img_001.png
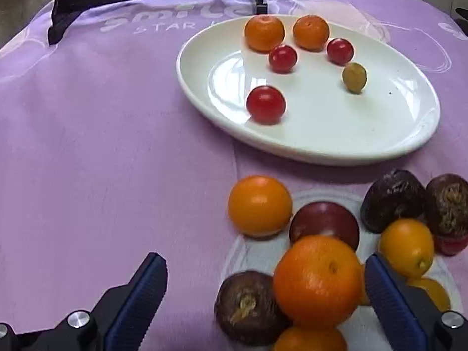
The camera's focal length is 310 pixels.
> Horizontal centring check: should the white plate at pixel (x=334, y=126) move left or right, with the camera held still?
Left.
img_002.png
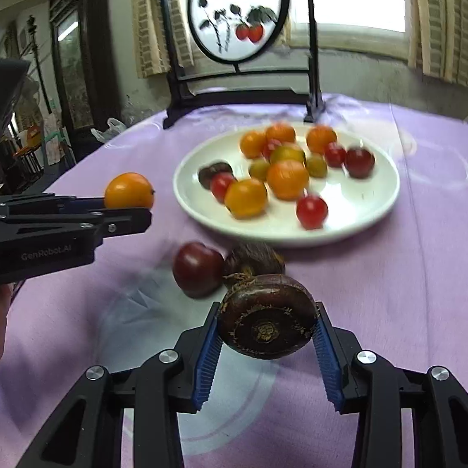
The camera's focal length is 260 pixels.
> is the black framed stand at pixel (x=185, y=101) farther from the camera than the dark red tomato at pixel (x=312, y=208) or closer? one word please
Farther.
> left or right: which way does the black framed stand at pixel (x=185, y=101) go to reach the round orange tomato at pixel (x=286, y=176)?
Right.
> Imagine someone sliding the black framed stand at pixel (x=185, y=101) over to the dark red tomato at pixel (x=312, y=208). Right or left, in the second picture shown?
Right.
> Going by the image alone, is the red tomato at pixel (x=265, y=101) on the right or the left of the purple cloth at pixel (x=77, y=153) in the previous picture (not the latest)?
Right.
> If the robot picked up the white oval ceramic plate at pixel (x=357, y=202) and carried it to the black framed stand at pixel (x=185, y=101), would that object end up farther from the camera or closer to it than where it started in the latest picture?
Farther.
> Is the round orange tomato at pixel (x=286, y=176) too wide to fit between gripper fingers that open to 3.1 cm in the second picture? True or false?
True.
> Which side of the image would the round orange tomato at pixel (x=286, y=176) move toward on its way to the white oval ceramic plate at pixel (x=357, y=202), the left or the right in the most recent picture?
Right.
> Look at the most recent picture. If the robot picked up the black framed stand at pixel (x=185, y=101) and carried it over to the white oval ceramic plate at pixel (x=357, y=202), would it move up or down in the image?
Down.
